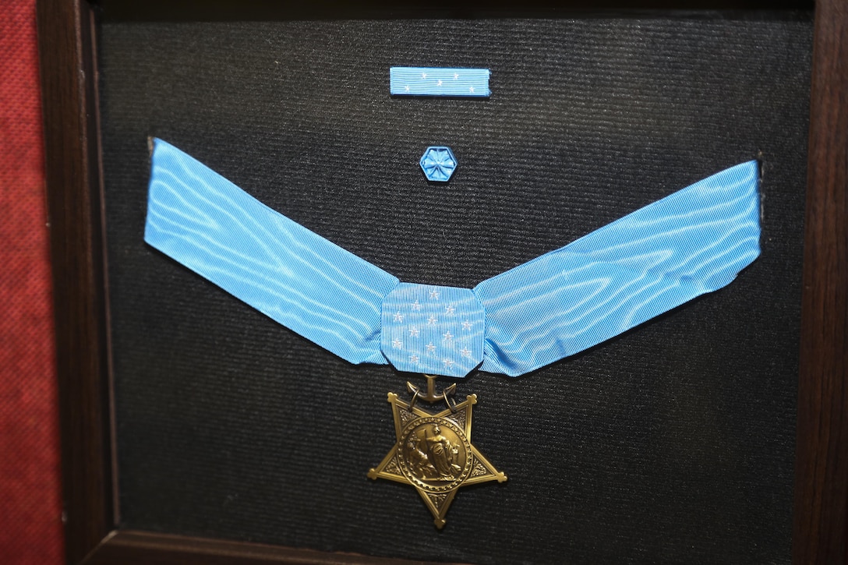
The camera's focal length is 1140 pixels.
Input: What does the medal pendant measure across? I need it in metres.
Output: 0.052 m
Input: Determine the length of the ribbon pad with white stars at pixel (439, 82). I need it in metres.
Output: 0.034 m
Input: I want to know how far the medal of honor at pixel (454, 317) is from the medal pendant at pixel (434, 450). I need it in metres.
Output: 0.049 m
